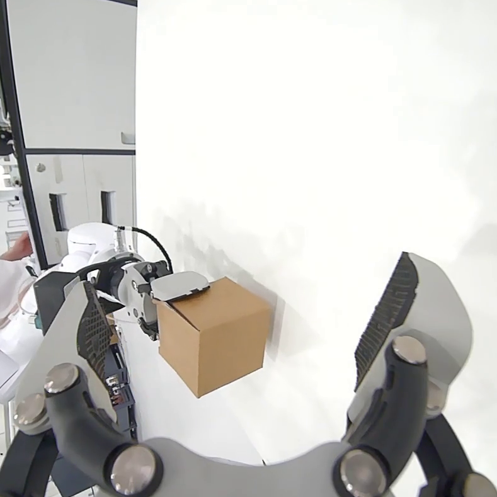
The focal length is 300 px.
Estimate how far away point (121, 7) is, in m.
0.656
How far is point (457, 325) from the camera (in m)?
0.076
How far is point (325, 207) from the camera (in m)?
0.249
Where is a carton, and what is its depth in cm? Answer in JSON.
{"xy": [215, 335], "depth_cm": 27.1}
